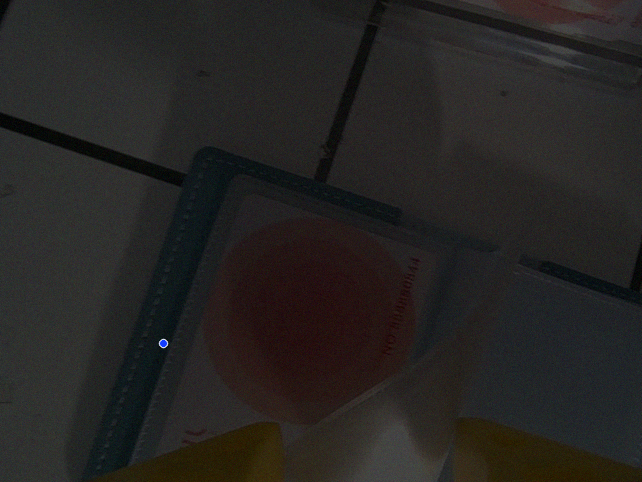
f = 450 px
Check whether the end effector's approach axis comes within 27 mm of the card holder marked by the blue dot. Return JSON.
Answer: {"answer": false}
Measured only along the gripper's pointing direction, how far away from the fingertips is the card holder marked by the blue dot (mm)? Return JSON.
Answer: {"answer_mm": 30}
